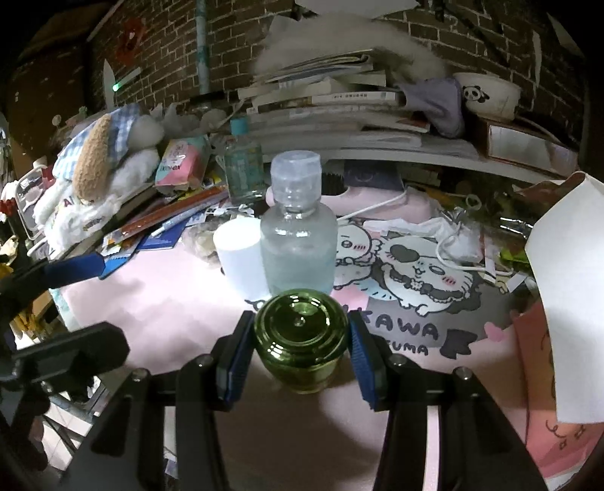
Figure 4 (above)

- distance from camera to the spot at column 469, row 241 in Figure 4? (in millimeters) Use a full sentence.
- From where the picture was taken, the spot at column 469, row 241 in Figure 4 is about 208 millimetres away.
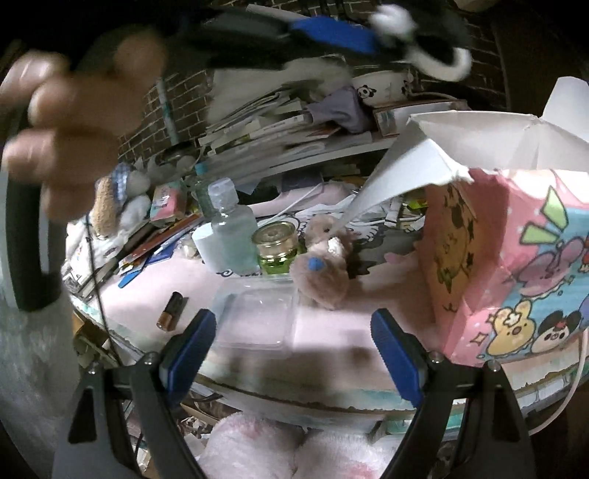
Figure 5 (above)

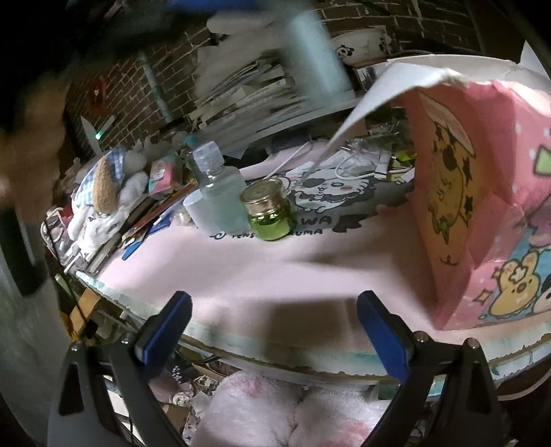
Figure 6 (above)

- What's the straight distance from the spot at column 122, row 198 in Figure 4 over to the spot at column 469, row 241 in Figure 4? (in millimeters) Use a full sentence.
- distance from the spot at column 122, row 198 in Figure 4 to the spot at column 469, row 241 in Figure 4 is roughly 431 millimetres
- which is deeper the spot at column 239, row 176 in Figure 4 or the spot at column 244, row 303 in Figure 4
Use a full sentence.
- From the camera's viewpoint, the farther of the spot at column 239, row 176 in Figure 4 and the spot at column 244, row 303 in Figure 4 is the spot at column 239, row 176 in Figure 4.
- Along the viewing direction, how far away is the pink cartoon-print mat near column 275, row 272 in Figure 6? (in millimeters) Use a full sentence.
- Measured from the camera, the pink cartoon-print mat near column 275, row 272 in Figure 6 is 178 millimetres away.
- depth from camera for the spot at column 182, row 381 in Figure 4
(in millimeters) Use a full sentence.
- From where the picture was taken, the spot at column 182, row 381 in Figure 4 is about 64 millimetres away.
